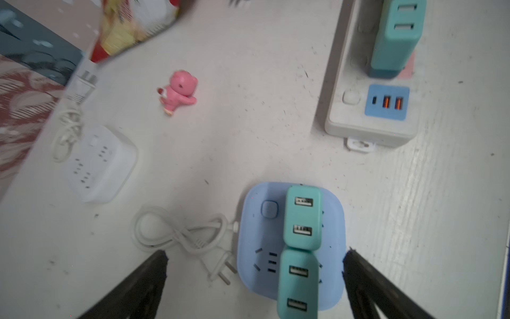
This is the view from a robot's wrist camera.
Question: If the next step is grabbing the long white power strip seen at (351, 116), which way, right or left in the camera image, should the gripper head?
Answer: Right.

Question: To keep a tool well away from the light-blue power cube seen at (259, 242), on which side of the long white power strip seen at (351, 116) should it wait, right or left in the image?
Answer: Right.

